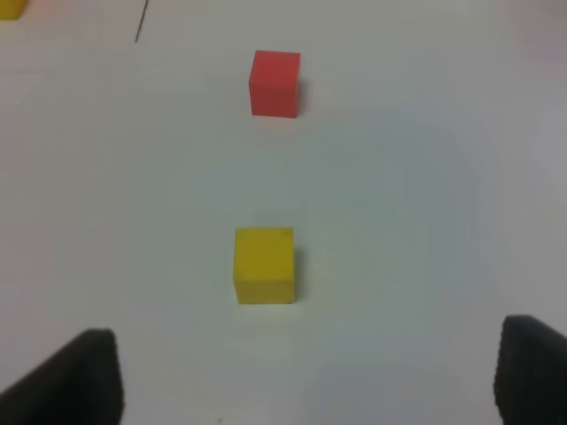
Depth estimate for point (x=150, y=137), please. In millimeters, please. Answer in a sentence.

It's roughly 470 mm from the lens.

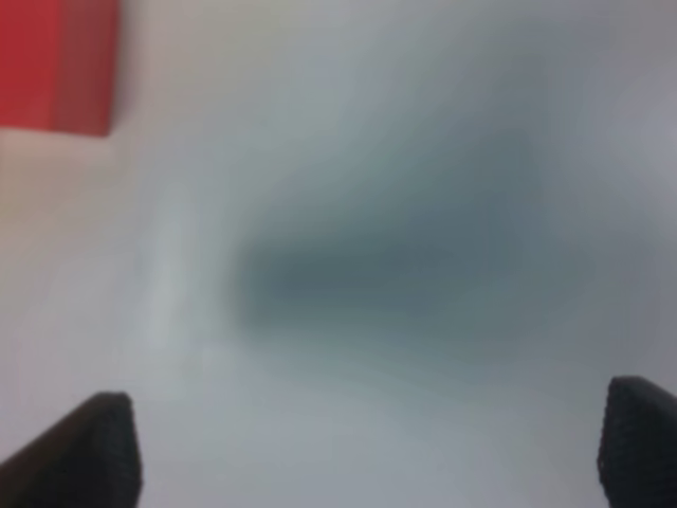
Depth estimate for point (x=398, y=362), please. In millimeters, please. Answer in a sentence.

It's roughly 203 mm from the lens.

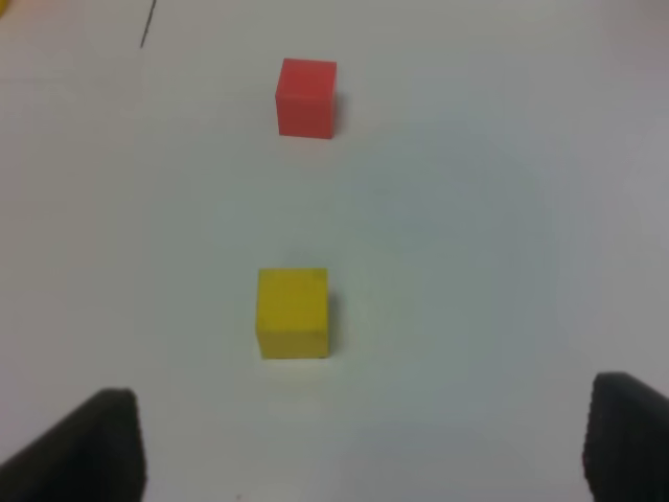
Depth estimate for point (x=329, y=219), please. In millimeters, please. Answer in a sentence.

It's roughly 440 mm from the lens.

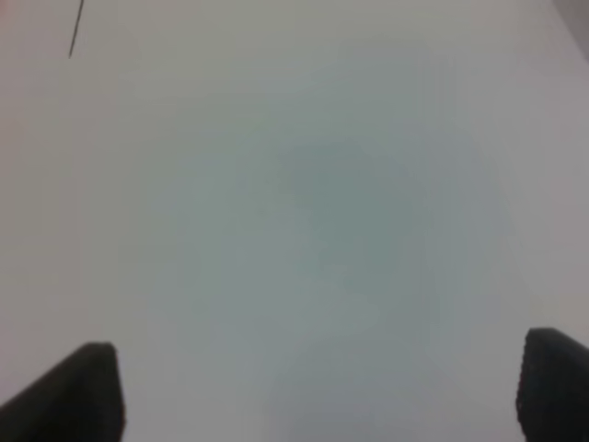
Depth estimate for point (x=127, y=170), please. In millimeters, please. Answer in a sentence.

It's roughly 453 mm from the lens.

